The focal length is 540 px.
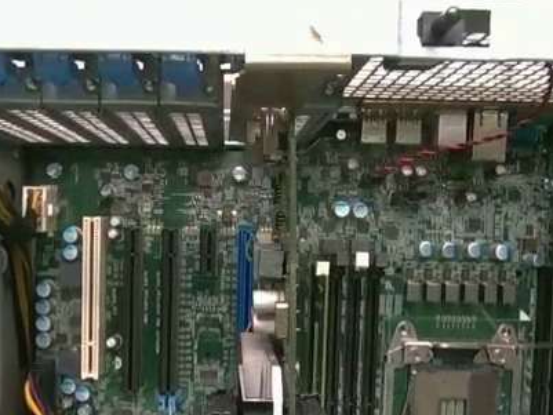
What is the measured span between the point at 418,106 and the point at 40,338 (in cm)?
22.7

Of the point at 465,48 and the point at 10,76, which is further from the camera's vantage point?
the point at 10,76

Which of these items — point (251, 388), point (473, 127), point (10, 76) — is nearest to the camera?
point (251, 388)

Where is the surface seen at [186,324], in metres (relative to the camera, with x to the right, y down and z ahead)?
(-0.049, 0.064, 0.289)

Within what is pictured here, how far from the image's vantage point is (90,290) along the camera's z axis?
0.893 feet

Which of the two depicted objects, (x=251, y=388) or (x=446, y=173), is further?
(x=446, y=173)

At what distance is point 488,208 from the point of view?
0.306 metres

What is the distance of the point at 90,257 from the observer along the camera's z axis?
0.275m

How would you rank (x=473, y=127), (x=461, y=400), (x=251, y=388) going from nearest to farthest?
(x=251, y=388) → (x=473, y=127) → (x=461, y=400)

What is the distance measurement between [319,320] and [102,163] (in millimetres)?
144

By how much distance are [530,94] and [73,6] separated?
200 millimetres

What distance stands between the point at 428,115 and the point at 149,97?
156 millimetres

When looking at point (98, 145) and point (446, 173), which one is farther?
point (446, 173)

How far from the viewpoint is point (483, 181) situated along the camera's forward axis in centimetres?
30.6

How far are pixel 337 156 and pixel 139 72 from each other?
14.2 centimetres

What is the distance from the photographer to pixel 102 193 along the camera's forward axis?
28.0 centimetres

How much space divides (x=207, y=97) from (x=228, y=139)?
8.5 centimetres

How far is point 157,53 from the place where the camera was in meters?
0.148

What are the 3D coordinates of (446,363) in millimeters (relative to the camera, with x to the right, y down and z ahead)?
(92, 85, 299)

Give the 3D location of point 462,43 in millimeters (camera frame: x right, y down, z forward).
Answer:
(50, -44, 154)

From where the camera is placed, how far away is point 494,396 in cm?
30.0

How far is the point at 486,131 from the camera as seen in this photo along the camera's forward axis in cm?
27.7

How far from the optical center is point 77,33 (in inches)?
5.66
